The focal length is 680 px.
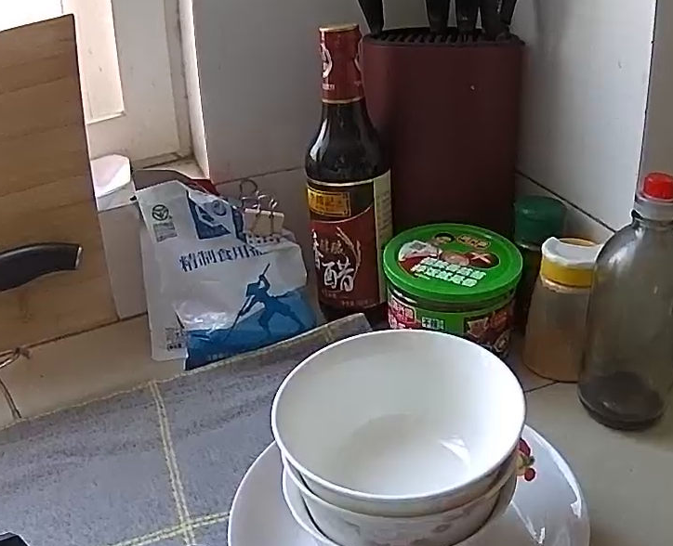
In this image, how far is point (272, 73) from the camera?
603 mm

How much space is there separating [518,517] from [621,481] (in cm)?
8.8

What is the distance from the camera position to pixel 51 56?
519mm

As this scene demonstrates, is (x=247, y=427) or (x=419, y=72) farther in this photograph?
(x=419, y=72)

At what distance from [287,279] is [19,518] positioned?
0.914 ft

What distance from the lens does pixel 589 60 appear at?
0.476 metres

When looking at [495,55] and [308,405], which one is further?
[495,55]

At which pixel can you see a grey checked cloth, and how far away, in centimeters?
(99, 496), 41.9 centimeters

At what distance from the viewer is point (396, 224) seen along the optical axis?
574 mm

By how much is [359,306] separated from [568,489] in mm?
271

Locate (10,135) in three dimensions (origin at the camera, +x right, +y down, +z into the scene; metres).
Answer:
(-0.265, -0.119, 0.511)

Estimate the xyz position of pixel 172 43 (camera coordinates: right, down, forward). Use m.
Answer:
(-0.169, -0.234, 0.662)

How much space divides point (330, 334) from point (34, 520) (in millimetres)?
269

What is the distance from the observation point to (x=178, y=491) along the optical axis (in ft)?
1.371

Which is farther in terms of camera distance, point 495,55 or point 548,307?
point 495,55

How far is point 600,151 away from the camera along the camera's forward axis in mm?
484

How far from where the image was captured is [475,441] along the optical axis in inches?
12.24

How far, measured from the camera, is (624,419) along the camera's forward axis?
0.429m
